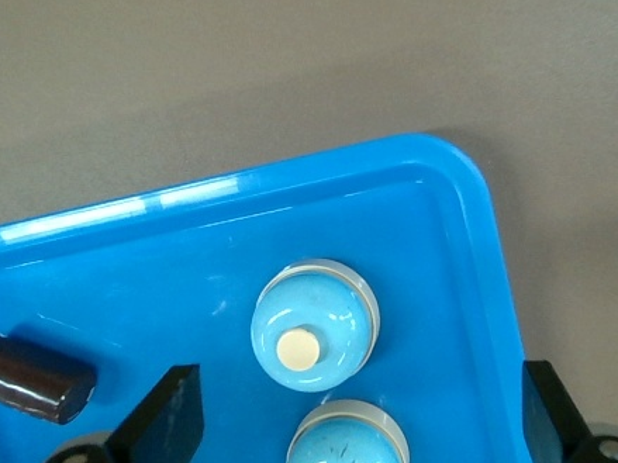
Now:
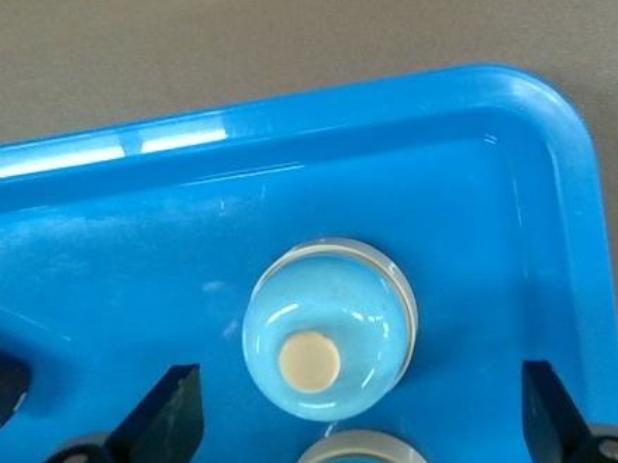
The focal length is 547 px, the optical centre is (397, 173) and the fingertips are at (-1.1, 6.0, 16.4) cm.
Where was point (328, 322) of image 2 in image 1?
[310, 321]
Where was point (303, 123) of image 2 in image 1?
[284, 182]
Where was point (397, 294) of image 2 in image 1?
[360, 298]
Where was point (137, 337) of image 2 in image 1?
[171, 340]
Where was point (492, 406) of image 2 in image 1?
[438, 373]
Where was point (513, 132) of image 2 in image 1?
[434, 179]
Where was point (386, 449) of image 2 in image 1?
[361, 411]
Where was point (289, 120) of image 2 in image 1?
[275, 179]
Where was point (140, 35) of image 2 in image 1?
[157, 118]
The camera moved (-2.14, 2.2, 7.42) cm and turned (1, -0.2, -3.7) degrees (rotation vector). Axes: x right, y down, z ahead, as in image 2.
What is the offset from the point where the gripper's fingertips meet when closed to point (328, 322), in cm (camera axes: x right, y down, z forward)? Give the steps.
Match in image 1: (310, 321)
Lens distortion: small
Without the rotation = (310, 321) rotated by (-1, 0.2, 3.7) degrees = (302, 325)
Shift in x = 302 - 328 = -26 px
Pixels from centre = 302 - 397 = -95 px
Depth = (focal length · move right - pixels from centre · move ahead) / shift = (547 · (-2.14) - (-95) · 7.42) / (-26) = (-1170.58 - (-704.9)) / (-26) = -465.68 / (-26) = 17.9 cm
Right of the camera = (x - centre x) · depth / focal length = (328 - 397) · 17.9 / 547 = -2.3 cm
Down from the camera = (y - centre y) · depth / focal length = (322 - 173) · 17.9 / 547 = 4.9 cm
From the fingertips = (right, down, depth) - fingertips = (-2.3, 4.9, 17.9) - (-1.1, 6.0, 16.4) = (-1.2, -1.1, 1.5) cm
Between the fingers? no
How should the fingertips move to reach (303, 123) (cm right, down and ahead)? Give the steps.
Match in image 1: (284, 182)
Lens distortion: small
Without the rotation = (284, 182) rotated by (-1, 0.2, 3.7) degrees = (285, 184)
Shift in y = 184 - 123 = 61 px
Pixels from centre = 184 - 173 = 11 px
Depth = (focal length · move down - pixels from centre · move ahead) / shift = (547 · 2.2 - 11 · 7.42) / 61 = (1203.4 - 81.62) / 61 = 1121.78 / 61 = 18.4 cm
Right of the camera = (x - centre x) · depth / focal length = (303 - 397) · 18.4 / 547 = -3.2 cm
Down from the camera = (y - centre y) · depth / focal length = (123 - 173) · 18.4 / 547 = -1.7 cm
From the fingertips = (right, down, depth) - fingertips = (-3.2, -1.7, 18.4) - (-1.1, 6.0, 16.4) = (-2.1, -7.7, 2.0) cm
Between the fingers? no
